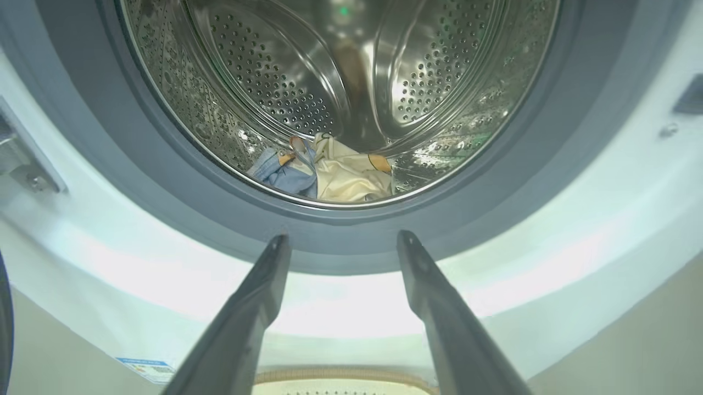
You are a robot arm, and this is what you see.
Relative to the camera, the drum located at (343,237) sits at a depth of 0.247m.
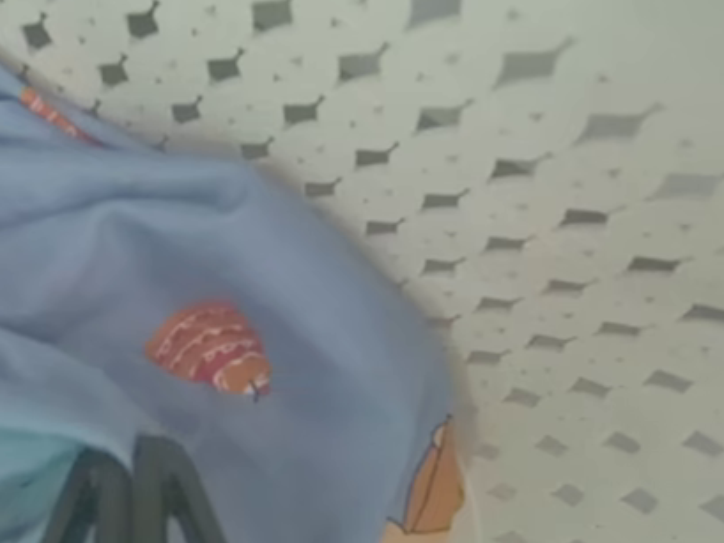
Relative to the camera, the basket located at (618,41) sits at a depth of 0.091m.
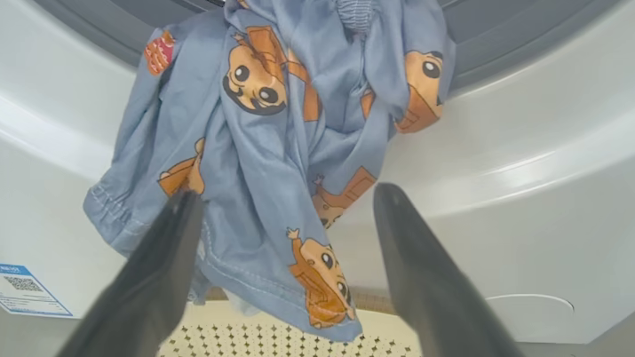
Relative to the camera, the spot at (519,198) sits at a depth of 0.258m.
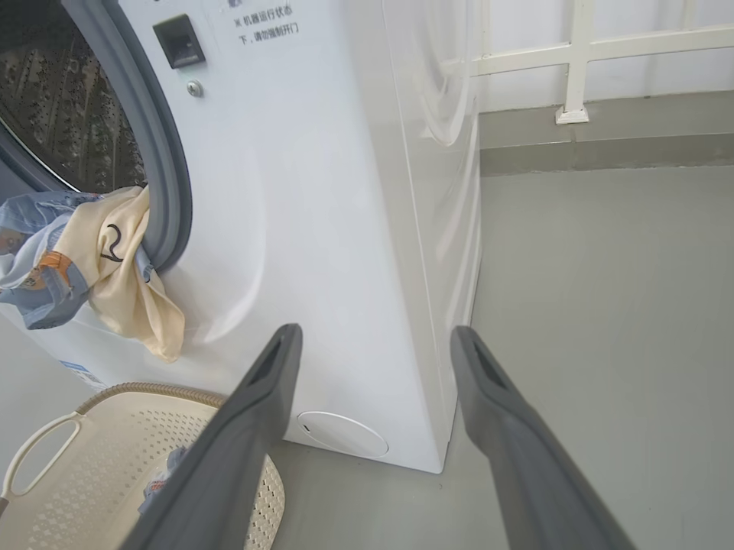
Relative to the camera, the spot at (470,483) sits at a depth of 0.408m.
